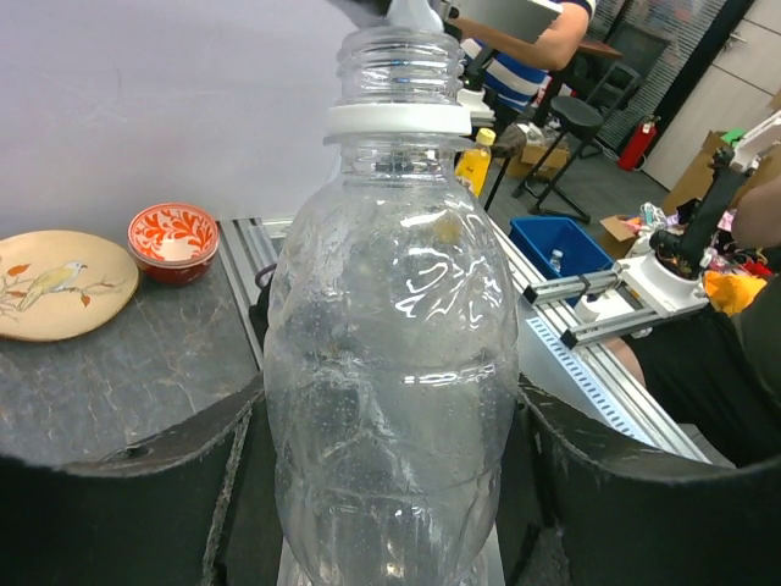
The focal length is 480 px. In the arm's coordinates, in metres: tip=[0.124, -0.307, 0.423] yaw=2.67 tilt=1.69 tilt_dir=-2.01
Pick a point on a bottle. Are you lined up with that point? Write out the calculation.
Bottle: at (392, 357)
Where the gripper would land, going straight down: below the image
Gap right in the image ≈ -0.012 m
Gap up in the image ≈ -0.043 m (as if seen from straight overhead; perspective puts the point's pixel above the landing spot)
Image right, in the arm's axes = (cos(yaw), sin(yaw)) = (cos(2.67), sin(2.67)) = (-0.891, 0.454)
Image up, in the arm's axes = (-sin(yaw), cos(yaw)) = (-0.454, -0.891)
Move = gap right · image right + gap up · image up = -0.012 · (-0.891, 0.454) + (-0.043) · (-0.454, -0.891) = (0.030, 0.033) m
Target = tip + move = (0.124, -0.307) + (0.030, 0.033) = (0.154, -0.274) m
Distance to move = √(0.030² + 0.033²) = 0.045 m
Lined up (within 0.02 m)? 0.045 ≥ 0.02, so no
